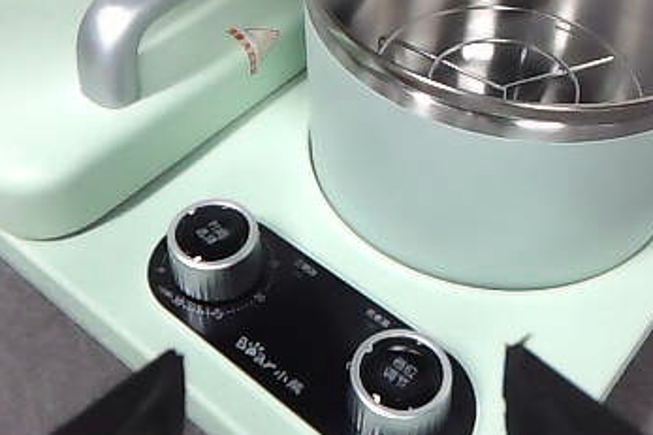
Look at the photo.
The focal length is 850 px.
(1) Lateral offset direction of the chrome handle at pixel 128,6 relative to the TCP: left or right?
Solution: The chrome handle at pixel 128,6? left.
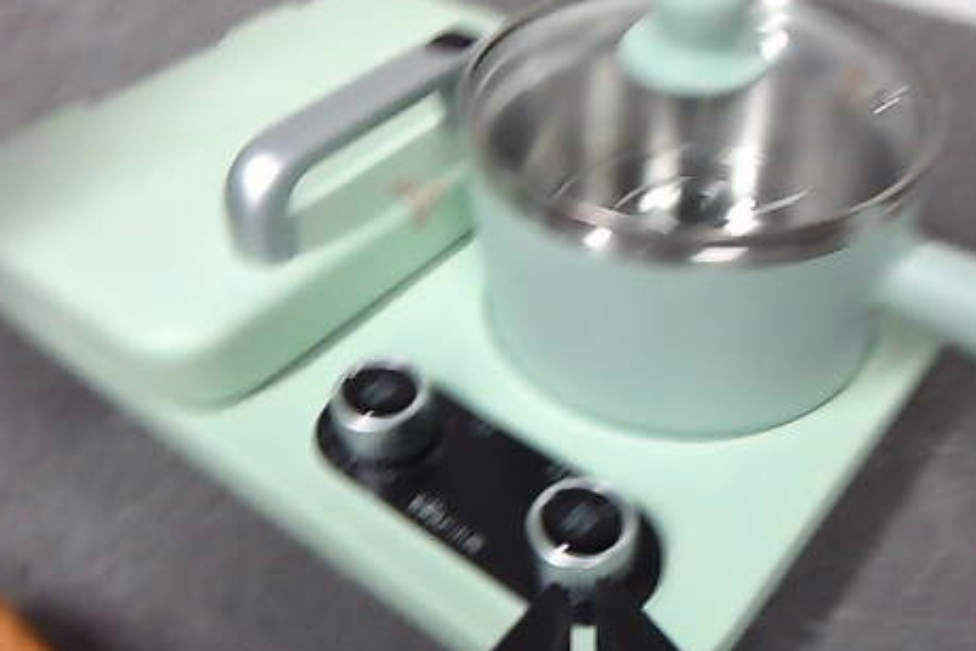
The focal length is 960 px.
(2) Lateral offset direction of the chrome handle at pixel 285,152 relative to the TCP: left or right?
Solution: The chrome handle at pixel 285,152? left.
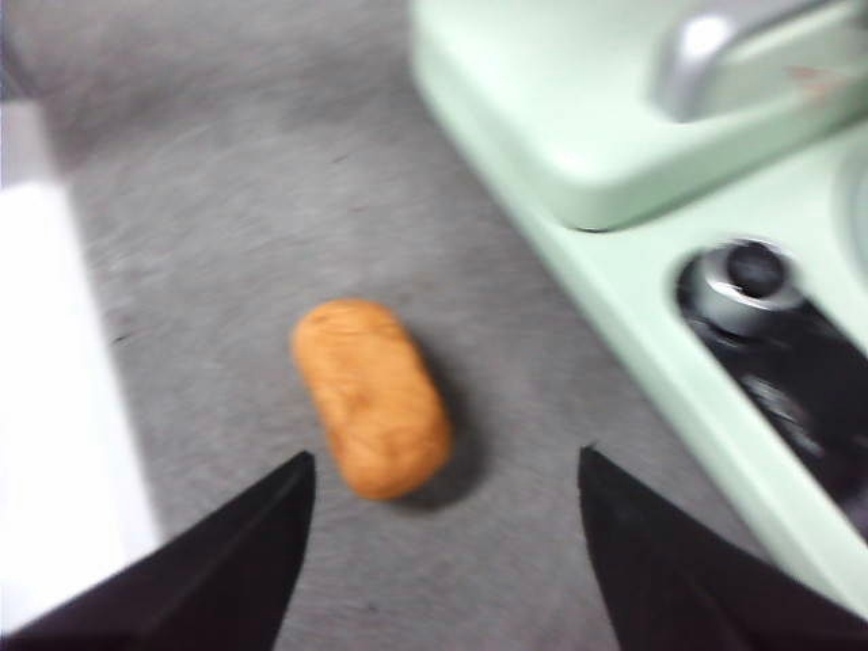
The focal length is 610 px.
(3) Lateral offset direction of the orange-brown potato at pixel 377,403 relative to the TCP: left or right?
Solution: The orange-brown potato at pixel 377,403? left.
